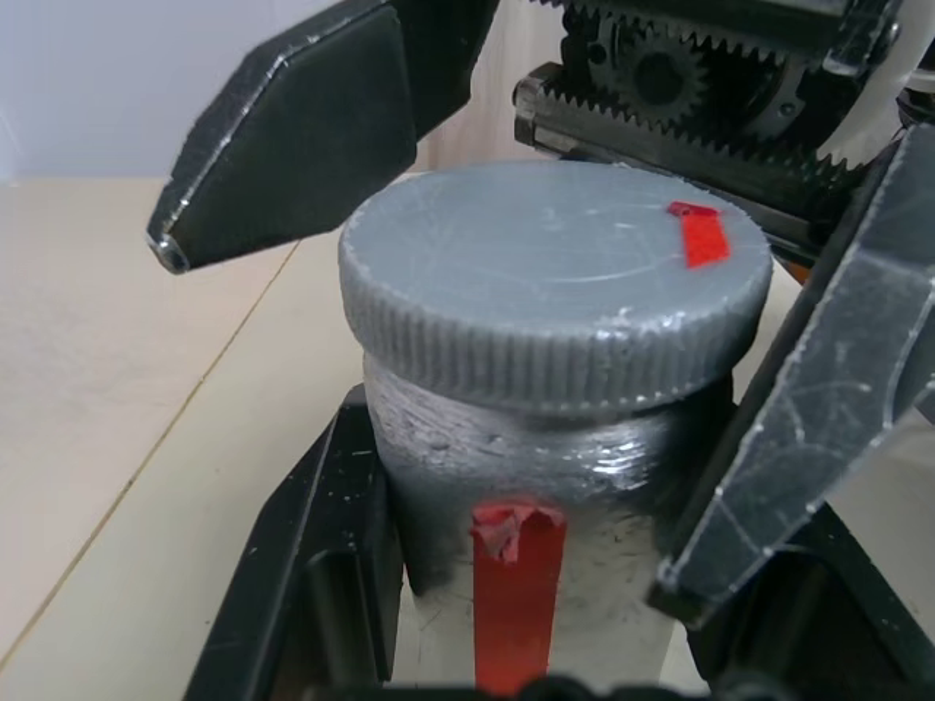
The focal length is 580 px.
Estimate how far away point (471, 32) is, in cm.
9.8
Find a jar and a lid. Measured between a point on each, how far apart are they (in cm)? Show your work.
Jar: pixel (552, 470), depth ≈ 5.7 cm
Lid: pixel (536, 285), depth ≈ 5.4 cm
Offset in the image plane ≈ 1.8 cm
Depth offset = 5.7 - 5.4 = 0.3 cm
Total distance = sqrt(offset in the image plane^2 + depth offset^2) = sqrt(1.8^2 + 0.3^2) = 1.8 cm
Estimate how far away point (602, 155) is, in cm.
10.2
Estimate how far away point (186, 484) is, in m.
0.252
